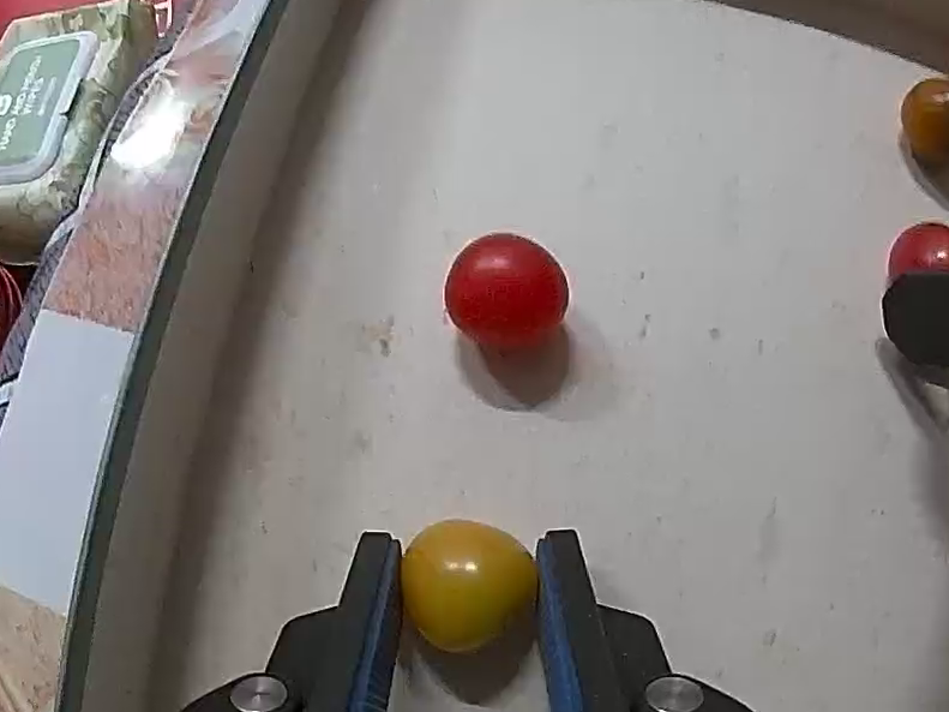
In image coordinates where y increases downward, which object has the smaller y value: the red tomato at pixel column 506, row 294 or the yellow fruit at pixel column 466, row 575? -> The red tomato.
Would denying that the brown fruit at pixel column 940, row 109 is to the right of the yellow fruit at pixel column 466, row 575 be a mistake? -> Yes.
A tool is carried from the yellow fruit at pixel column 466, row 575 straight over to the brown fruit at pixel column 940, row 109. Does it head left or right in the picture? -> Right.
Taking image rows numbered from the bottom, is the row of the brown fruit at pixel column 940, row 109 minus the row of the red tomato at pixel column 506, row 294 positive or negative? -> Positive.
